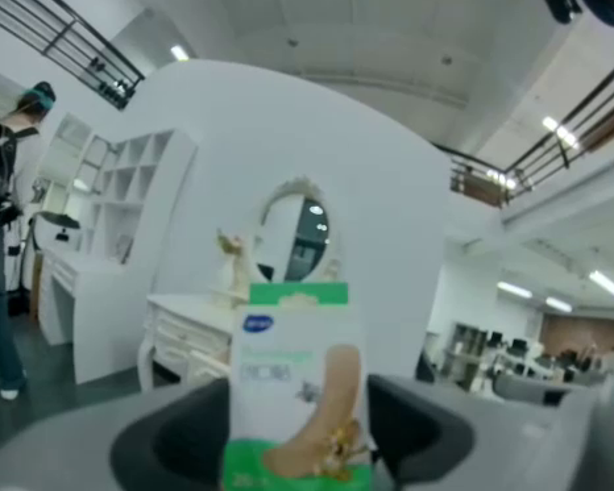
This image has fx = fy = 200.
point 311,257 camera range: 44 in.
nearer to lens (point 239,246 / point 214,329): Point 214,329.
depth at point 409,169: 46 in.
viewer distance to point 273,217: 48 in.
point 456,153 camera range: 109 in.
